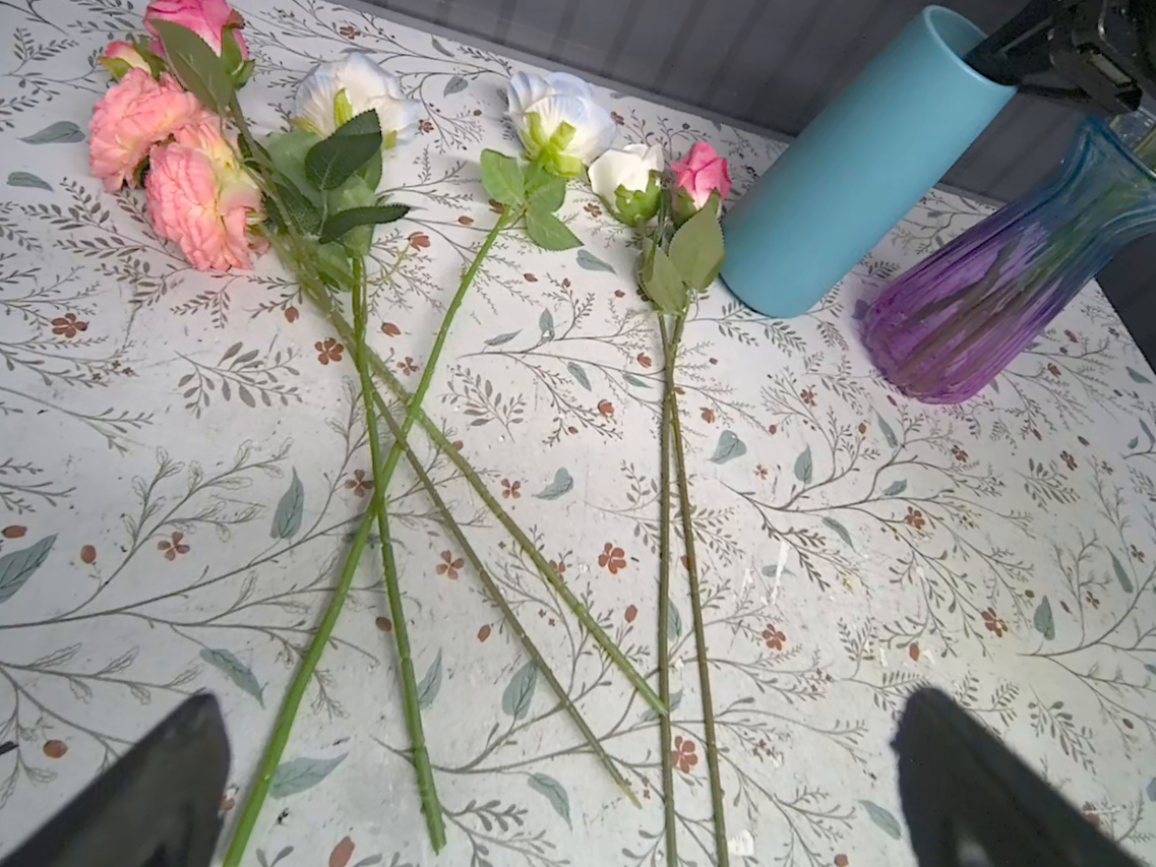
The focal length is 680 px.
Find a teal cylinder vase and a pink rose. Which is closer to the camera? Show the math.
Teal cylinder vase: at (897, 128), depth ~ 43.5 cm
Pink rose: at (137, 112), depth ~ 37.6 cm
Compare the depths: 37.6 < 43.5
Closer to the camera: pink rose
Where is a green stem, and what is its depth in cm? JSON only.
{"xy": [402, 636], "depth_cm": 31.6}
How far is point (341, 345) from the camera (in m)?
0.402
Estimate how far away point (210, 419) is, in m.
0.353
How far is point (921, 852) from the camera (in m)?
0.089
